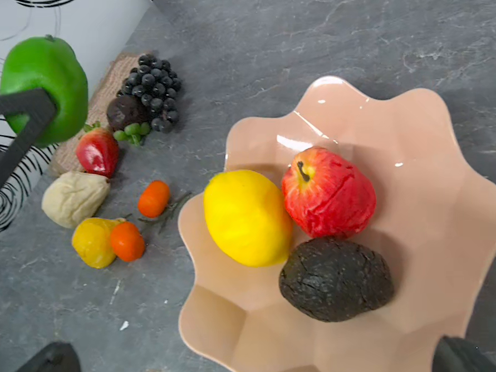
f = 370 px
Of the two ends of the x-interval covering the dark avocado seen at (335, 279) and the yellow lemon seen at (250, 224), which, right or left, is set by the dark avocado?
right
From the camera's viewpoint, on which side of the yellow lemon is the dark avocado not located: right or left?
left
Which side of the red apple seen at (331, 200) would you tap to send it away from the middle of the picture, right or left?
left
From the middle of the image, which direction, right or left, should a sideways sweep go so that it reaches the border having never met the red apple?
left
